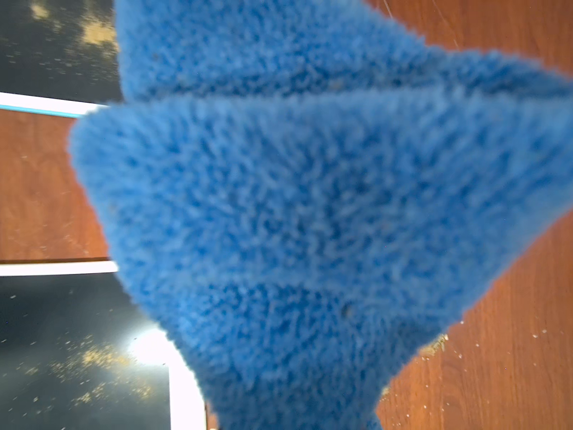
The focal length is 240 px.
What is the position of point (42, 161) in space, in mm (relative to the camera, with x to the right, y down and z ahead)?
(-195, -40, 203)

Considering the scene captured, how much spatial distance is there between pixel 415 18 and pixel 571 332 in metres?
0.300

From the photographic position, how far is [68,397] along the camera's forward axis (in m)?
0.204

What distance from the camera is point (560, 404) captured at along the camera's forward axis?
0.687 ft

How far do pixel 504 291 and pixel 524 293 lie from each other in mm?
20

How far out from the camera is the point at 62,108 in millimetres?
201

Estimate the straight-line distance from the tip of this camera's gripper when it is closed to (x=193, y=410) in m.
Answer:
0.171

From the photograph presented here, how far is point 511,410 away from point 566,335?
0.081m

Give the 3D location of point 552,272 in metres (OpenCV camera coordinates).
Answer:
(0.242, 0.049, 0.207)

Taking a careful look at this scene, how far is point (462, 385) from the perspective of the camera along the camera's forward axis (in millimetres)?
209

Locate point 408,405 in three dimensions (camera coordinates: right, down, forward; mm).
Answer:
(108, 156, 208)

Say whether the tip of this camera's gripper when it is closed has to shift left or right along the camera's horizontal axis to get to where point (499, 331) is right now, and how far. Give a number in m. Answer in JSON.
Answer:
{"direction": "right", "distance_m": 0.187}

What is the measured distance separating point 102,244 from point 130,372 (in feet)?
0.328

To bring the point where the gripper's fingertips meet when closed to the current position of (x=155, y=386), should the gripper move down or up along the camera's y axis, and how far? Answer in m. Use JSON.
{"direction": "down", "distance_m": 0.082}

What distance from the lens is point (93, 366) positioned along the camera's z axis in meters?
0.204

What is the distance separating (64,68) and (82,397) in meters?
0.248

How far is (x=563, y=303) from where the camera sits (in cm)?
20.8

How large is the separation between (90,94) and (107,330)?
0.178m

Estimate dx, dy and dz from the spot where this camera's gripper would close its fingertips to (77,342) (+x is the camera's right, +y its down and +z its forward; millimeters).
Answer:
(-173, 46, 108)

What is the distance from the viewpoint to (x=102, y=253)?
20.4 cm

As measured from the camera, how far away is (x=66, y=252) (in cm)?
20.3

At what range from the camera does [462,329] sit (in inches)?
8.18
